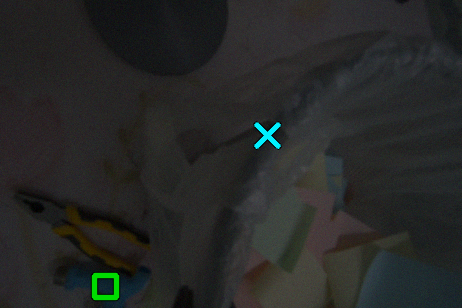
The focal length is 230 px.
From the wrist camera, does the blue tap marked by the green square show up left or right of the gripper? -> left
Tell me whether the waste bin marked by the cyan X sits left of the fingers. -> nope
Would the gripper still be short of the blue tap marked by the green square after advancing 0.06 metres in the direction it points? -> yep
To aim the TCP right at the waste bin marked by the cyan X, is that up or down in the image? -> up
